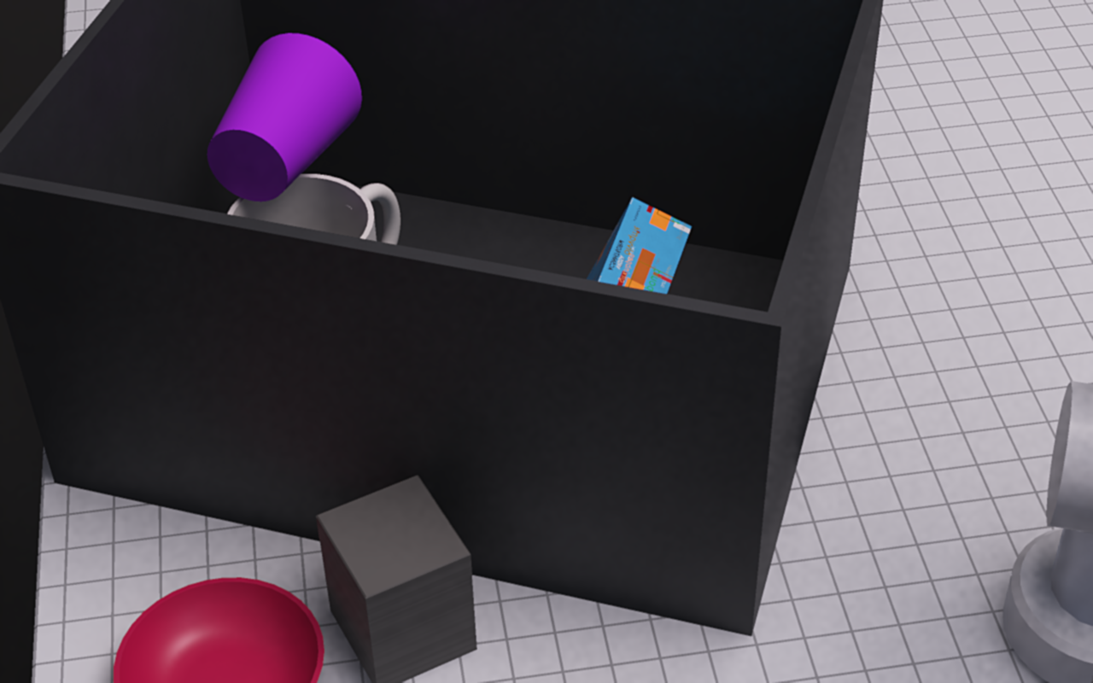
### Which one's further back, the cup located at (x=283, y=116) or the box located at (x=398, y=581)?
the cup

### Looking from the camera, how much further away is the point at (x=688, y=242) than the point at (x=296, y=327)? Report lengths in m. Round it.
0.28 meters

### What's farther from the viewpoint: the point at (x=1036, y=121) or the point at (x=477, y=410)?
the point at (x=1036, y=121)

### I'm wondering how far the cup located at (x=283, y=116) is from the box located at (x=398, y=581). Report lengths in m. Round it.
0.29 meters

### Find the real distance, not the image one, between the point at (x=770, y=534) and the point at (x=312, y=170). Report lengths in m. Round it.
0.44 meters

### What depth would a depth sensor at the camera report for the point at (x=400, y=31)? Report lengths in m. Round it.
1.14 meters

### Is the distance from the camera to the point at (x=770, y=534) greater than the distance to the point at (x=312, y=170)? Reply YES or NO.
NO

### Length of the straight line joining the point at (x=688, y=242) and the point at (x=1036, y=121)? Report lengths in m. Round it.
0.28 meters

